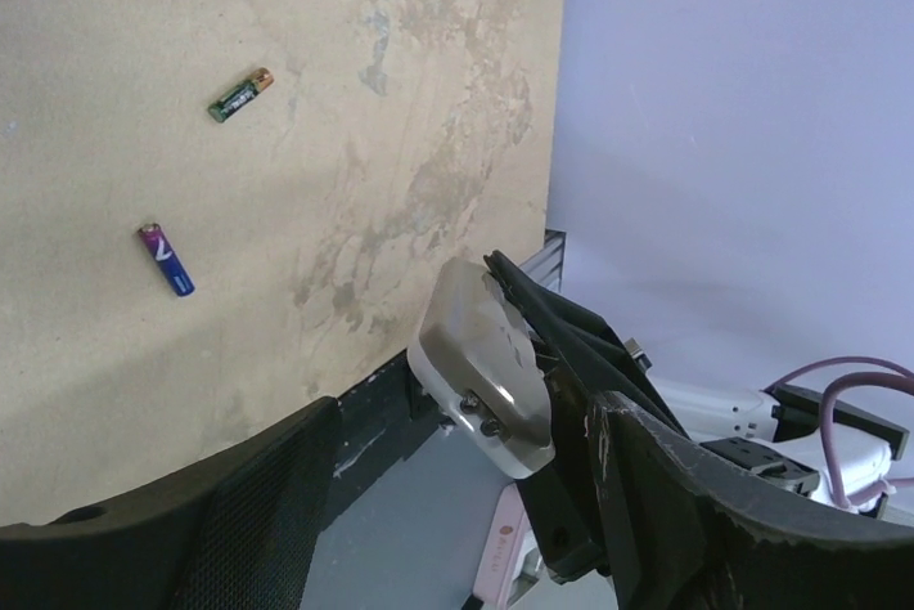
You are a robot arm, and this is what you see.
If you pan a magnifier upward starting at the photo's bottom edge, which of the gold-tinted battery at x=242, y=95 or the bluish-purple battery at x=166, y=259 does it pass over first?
the bluish-purple battery

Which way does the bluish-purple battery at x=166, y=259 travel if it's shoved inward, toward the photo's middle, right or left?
right

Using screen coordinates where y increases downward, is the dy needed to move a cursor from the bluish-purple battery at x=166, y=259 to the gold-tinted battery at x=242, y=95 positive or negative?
negative

